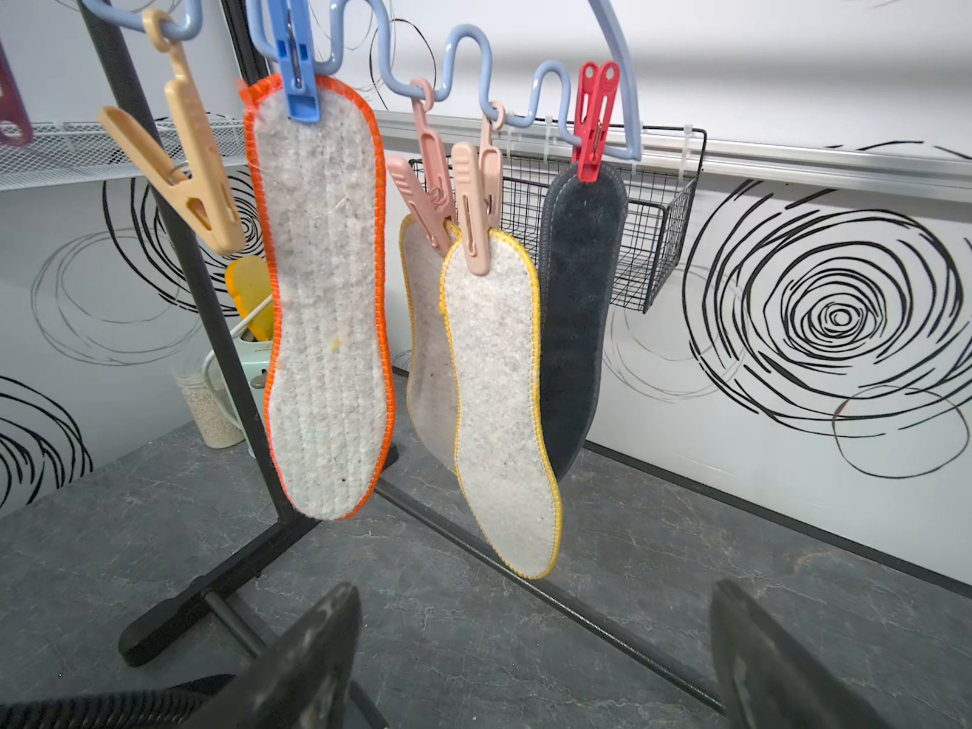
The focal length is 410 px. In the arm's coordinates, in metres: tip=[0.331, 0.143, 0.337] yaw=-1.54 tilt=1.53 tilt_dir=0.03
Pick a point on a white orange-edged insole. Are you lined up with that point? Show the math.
White orange-edged insole: at (325, 304)
Spot straight below the gripper: below the picture
Offset right in the picture ~ -0.097 m
Offset up in the picture ~ 0.114 m
Picture right, in the arm's axes = (cos(yaw), sin(yaw)) = (cos(-1.54), sin(-1.54)) = (0.031, -1.000)
Picture up, in the arm's axes = (-sin(yaw), cos(yaw)) = (1.000, 0.031)
Move = offset right * picture right + offset up * picture up = -0.097 * (0.031, -1.000) + 0.114 * (1.000, 0.031) = (0.111, 0.101) m
Target = tip + move = (0.331, 0.143) + (0.111, 0.101) = (0.442, 0.244) m
Distance to move = sqrt(0.111**2 + 0.101**2) = 0.150 m
Lined up (within 0.02 m)? 0.150 >= 0.02, so no
